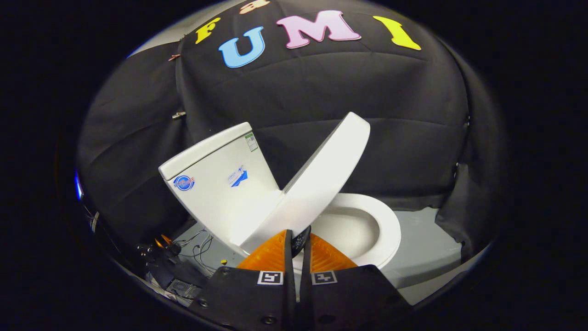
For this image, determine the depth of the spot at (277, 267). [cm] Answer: 7.7 centimetres
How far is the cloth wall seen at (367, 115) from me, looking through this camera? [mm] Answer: 564 millimetres
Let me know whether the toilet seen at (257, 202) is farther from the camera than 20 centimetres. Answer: Yep
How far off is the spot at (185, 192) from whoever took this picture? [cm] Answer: 30.4 centimetres
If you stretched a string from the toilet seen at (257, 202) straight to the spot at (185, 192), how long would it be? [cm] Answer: 27.6 centimetres
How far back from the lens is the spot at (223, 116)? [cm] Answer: 88.7 centimetres
